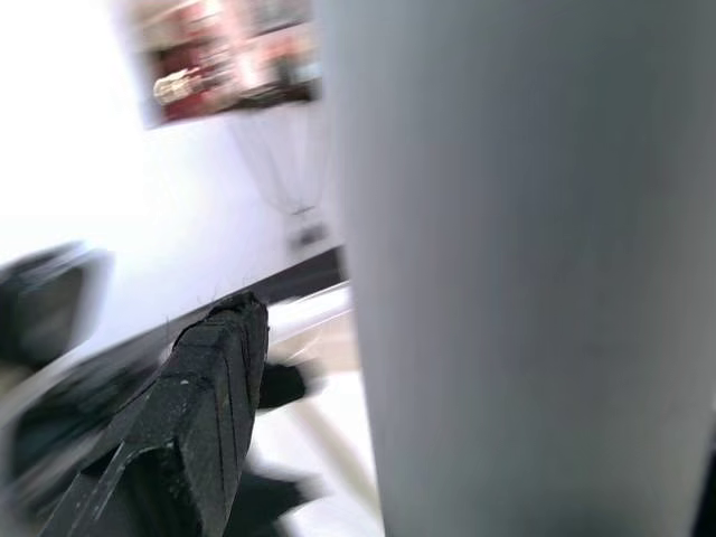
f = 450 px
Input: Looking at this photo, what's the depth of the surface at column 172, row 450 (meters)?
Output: 0.059
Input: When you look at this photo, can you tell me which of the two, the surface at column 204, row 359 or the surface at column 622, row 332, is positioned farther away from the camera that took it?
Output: surface at column 204, row 359
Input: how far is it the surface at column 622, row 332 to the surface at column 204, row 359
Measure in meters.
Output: 0.061
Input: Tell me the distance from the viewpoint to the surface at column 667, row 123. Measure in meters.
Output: 0.032
